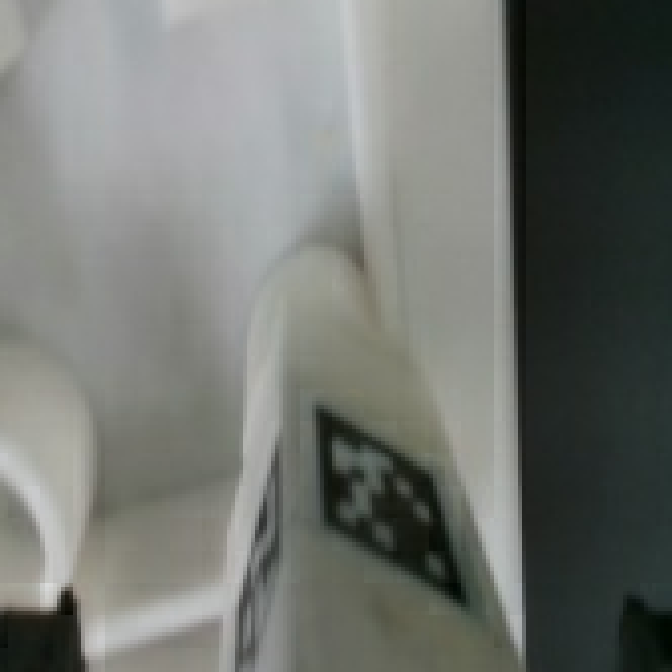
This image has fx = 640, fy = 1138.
* **sensor-to-rounded hump at (2,459) distance:** 12 cm
* **sensor-to-leg at (358,601) distance:** 8 cm
* **depth at the spot at (155,629):** 13 cm
